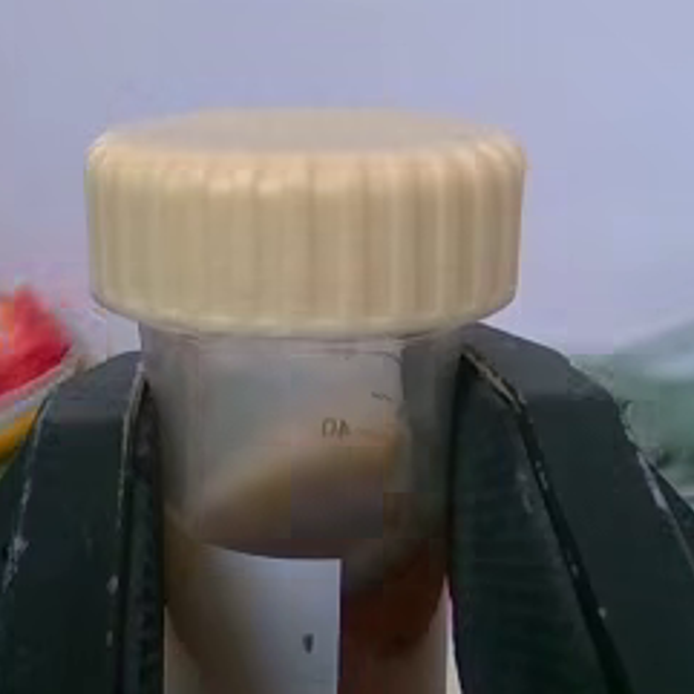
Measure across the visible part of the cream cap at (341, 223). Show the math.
Physical span: about 3.1 cm
Opposite edges: (90, 223), (519, 223)
Span in the image = 519 - 90 = 429 px
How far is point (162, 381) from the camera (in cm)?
8.7
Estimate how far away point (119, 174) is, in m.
0.08
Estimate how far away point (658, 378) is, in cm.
41.9
